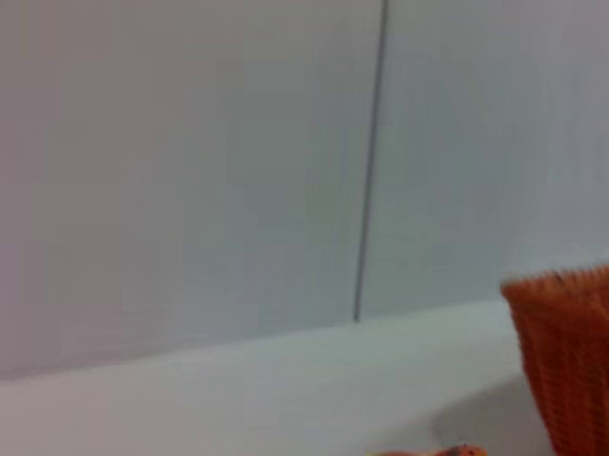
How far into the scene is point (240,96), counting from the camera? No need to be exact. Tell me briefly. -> In camera coordinates, point (240,96) has a depth of 21 in.
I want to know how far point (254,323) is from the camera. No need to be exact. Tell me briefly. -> Point (254,323) is at a depth of 24 in.
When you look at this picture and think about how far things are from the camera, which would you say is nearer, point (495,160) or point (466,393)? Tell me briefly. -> In the comparison between point (495,160) and point (466,393), the closer to the camera is point (466,393).
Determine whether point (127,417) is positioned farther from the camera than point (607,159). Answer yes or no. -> no
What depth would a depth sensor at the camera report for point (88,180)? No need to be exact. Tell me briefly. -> The camera sees point (88,180) at a depth of 19 in.
